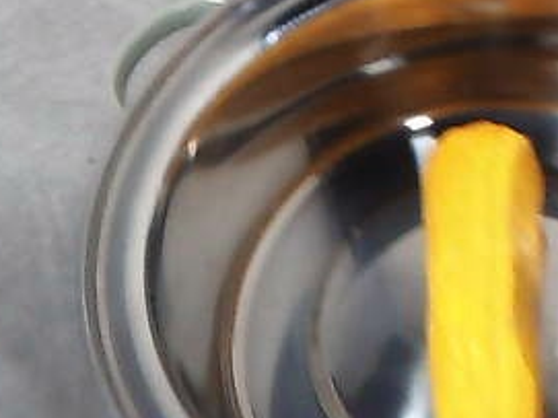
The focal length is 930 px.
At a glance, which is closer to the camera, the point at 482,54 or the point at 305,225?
the point at 482,54

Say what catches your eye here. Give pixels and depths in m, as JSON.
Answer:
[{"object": "corn", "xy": [484, 309], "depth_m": 0.303}]

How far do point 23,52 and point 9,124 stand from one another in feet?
0.192

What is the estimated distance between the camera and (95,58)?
0.543 meters

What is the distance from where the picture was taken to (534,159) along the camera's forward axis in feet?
1.108

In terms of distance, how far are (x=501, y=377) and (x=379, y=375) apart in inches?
2.90

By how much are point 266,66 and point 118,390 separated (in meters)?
0.132

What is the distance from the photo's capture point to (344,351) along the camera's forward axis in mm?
368

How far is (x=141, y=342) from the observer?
26.9 centimetres

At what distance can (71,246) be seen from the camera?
0.469 m

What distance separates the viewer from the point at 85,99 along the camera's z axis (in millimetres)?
526

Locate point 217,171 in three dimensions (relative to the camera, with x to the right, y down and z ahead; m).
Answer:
(-0.022, -0.013, 0.325)

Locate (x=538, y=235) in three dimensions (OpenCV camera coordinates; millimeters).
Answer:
(91, 9, 332)

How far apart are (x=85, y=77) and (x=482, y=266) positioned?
30.5 cm

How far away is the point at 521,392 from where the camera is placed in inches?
11.43

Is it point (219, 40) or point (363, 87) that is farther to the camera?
point (363, 87)

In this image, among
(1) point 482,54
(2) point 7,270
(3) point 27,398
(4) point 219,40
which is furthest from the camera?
(2) point 7,270

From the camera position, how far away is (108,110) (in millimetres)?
517
